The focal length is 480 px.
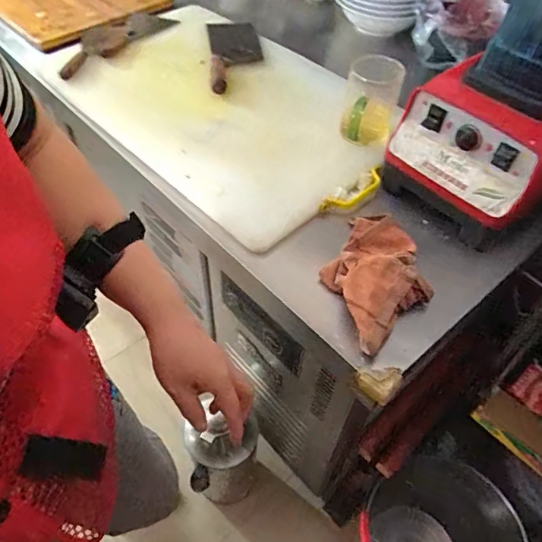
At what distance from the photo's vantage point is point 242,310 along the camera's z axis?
0.76 metres

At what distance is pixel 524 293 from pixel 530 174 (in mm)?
256

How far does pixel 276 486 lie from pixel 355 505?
0.19m

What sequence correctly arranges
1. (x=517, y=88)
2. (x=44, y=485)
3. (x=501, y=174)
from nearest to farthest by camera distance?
(x=44, y=485)
(x=501, y=174)
(x=517, y=88)

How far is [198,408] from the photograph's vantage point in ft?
1.43

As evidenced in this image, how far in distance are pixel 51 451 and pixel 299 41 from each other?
1.05 m

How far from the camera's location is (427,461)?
3.298 ft

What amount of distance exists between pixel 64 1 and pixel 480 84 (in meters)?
0.90

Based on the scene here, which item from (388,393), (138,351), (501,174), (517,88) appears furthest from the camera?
(138,351)

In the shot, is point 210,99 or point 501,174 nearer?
point 501,174

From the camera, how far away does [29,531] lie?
367mm

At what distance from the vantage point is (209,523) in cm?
110.5

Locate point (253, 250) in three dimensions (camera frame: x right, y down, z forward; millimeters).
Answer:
(-25, -28, 658)

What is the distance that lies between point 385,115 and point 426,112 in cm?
16.0

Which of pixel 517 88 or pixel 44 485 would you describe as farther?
pixel 517 88

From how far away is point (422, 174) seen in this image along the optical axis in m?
0.66

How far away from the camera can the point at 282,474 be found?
3.805 feet

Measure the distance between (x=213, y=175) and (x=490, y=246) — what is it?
40.0cm

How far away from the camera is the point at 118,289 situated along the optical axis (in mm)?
415

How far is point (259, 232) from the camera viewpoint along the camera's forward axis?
678 millimetres

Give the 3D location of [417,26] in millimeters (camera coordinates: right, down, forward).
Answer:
(272, -453, 906)

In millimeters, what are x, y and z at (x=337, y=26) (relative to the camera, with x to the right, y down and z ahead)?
(140, -520, 1032)
